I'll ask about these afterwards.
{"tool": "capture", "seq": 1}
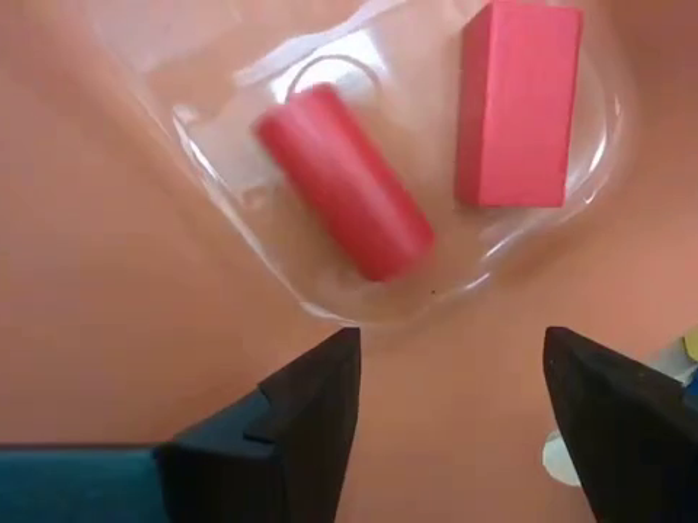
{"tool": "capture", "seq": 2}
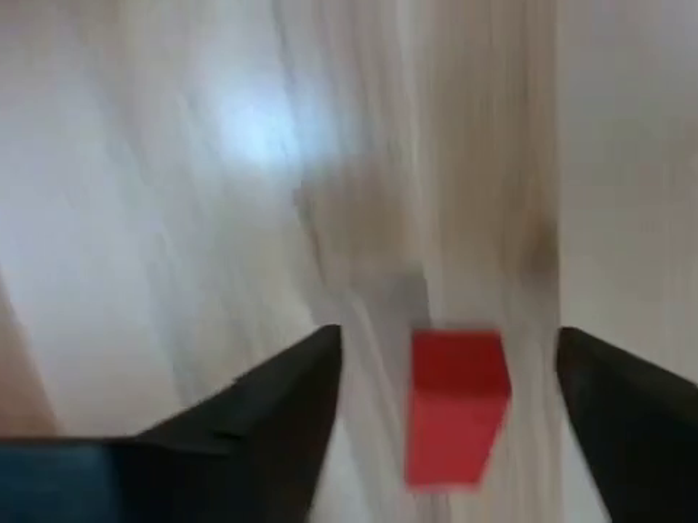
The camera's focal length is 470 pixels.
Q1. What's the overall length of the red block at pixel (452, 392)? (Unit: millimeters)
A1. 48mm

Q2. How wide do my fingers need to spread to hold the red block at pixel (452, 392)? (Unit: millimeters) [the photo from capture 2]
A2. 26mm

